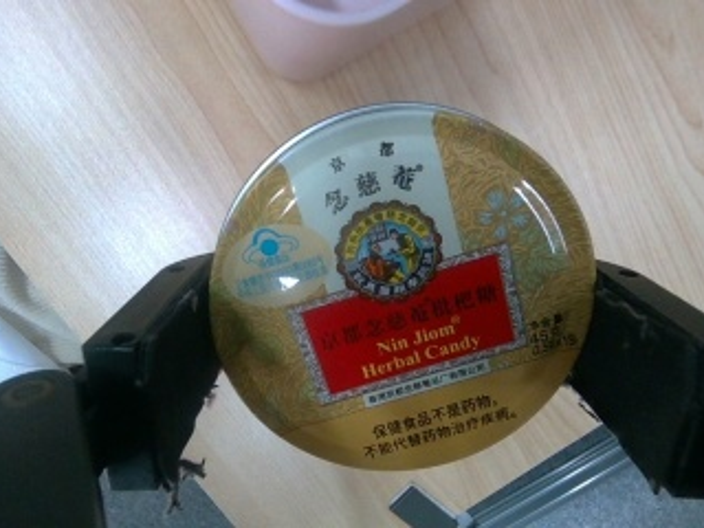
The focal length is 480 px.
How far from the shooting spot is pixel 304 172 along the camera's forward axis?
3.00 inches

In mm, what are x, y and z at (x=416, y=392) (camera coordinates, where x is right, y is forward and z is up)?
(12, 87, -23)

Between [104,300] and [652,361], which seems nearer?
[652,361]

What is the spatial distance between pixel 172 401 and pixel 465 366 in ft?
0.164

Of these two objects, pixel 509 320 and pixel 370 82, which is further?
pixel 370 82

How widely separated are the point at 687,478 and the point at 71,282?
25.6 cm

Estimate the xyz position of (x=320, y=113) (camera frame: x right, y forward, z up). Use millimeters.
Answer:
(-16, 239, 76)

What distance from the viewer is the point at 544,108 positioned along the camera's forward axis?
0.846 ft

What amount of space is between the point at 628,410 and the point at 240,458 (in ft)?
0.794

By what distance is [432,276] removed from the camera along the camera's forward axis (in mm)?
81

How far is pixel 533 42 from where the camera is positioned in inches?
9.79

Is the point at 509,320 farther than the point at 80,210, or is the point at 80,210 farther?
the point at 80,210

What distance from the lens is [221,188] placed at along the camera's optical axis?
23.9 centimetres

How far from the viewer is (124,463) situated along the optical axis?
6.9 cm

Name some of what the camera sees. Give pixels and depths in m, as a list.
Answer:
- round tin (405, 284): 0.081 m

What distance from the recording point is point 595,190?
27.4 cm

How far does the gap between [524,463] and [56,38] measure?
35.0cm

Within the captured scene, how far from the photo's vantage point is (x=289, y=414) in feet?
0.287
